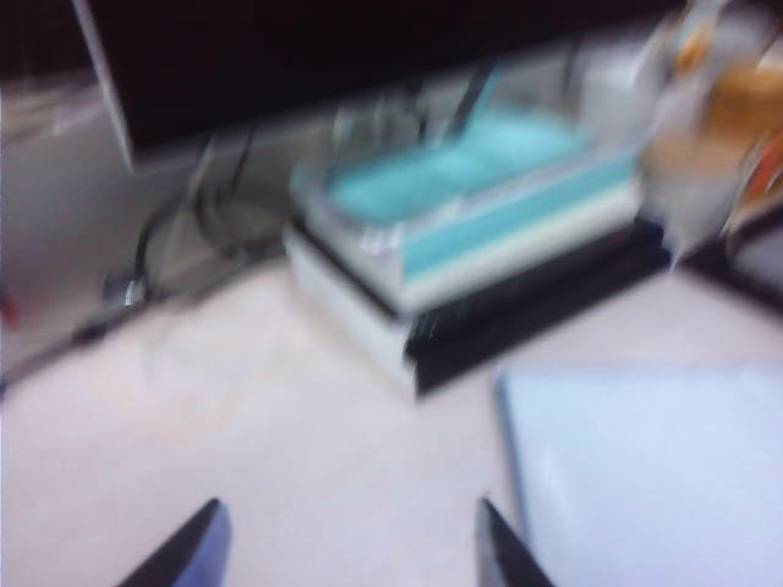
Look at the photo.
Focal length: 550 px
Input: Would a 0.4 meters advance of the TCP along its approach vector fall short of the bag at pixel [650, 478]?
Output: Nope.
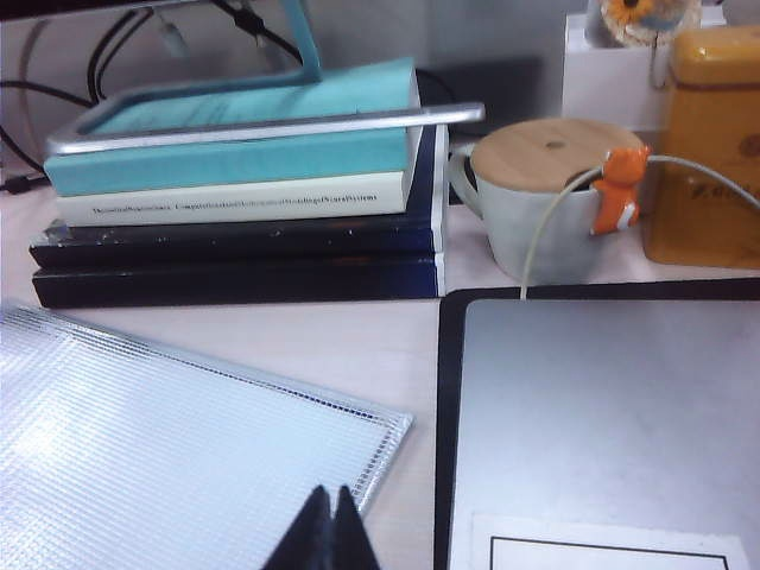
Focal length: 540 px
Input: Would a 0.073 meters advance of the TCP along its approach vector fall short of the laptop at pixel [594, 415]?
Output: Yep.
